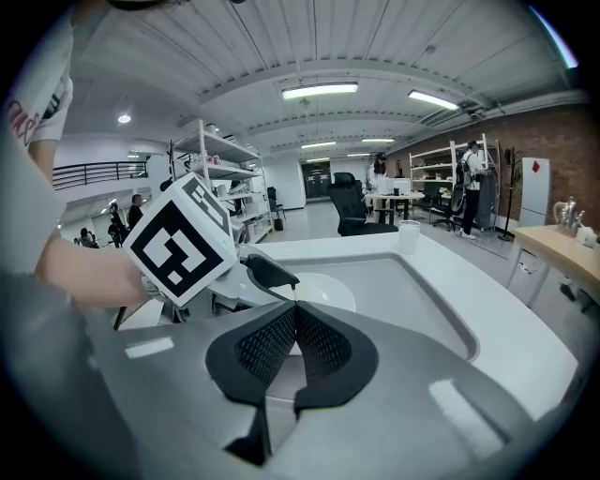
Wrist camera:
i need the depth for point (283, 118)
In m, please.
Roughly 2.799 m from the viewpoint.
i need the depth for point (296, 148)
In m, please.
Roughly 4.358 m from the viewpoint.
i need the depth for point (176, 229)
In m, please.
Roughly 0.081 m from the viewpoint.
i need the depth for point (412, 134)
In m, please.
Roughly 3.481 m from the viewpoint.
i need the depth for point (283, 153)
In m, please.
Roughly 4.432 m from the viewpoint.
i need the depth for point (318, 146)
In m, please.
Roughly 4.343 m from the viewpoint.
